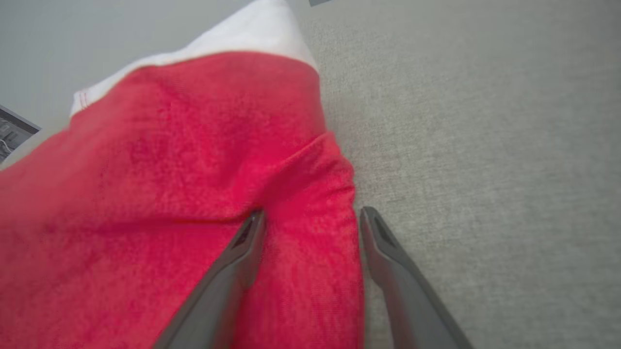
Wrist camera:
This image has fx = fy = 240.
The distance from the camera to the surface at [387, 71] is 12.4 centimetres.
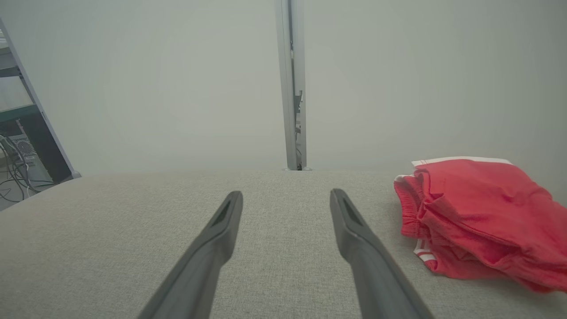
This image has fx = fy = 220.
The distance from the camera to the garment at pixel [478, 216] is 19.8 centimetres.
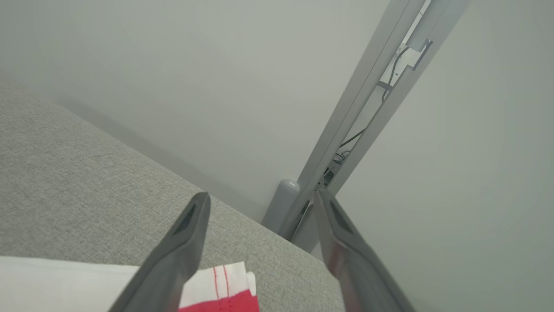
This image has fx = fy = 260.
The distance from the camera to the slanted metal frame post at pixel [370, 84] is 36.7 centimetres.
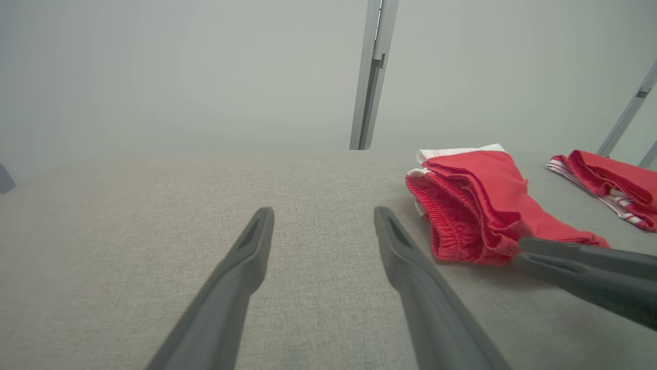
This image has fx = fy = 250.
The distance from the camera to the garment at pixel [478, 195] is 20.6 centimetres.
